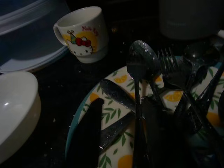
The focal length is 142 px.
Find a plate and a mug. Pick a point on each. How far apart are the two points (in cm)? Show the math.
Plate: at (105, 115), depth ≈ 16.9 cm
Mug: at (82, 33), depth ≈ 23.7 cm
Gap in the image plane ≈ 12.9 cm
Depth gap = 23.7 - 16.9 = 6.8 cm
Straight-line distance = sqrt(gap in the image plane^2 + depth gap^2) = sqrt(12.9^2 + 6.8^2) = 14.6 cm
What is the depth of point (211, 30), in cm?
24.3
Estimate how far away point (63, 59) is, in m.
0.33
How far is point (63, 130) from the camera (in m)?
0.19
